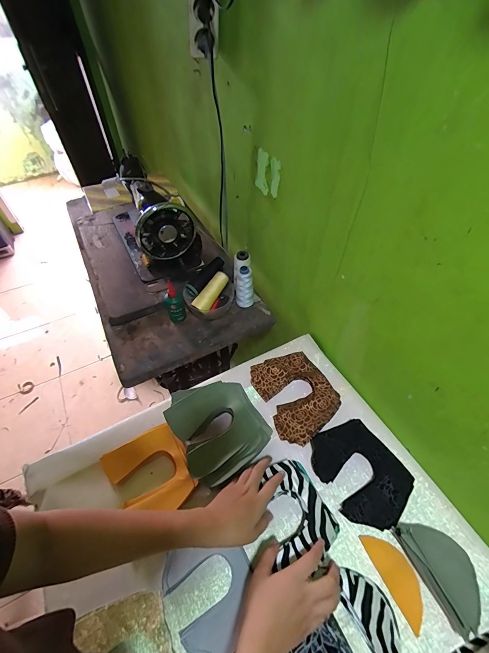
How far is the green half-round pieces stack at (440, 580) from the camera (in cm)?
42.3
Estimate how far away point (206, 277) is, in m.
0.726
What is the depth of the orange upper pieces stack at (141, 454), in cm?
51.8
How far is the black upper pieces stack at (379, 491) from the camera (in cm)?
51.2
